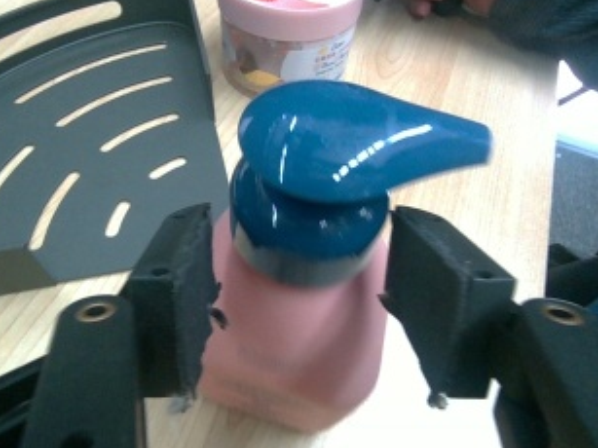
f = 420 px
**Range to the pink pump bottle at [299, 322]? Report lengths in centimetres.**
11.4 cm

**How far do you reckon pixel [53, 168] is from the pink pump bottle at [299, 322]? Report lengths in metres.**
0.212 m

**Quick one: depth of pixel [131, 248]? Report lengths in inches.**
8.9 in

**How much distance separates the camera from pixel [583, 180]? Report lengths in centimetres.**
114.2 cm

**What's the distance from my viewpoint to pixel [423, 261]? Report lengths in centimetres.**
9.0 cm

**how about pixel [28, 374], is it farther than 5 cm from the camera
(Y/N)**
Y

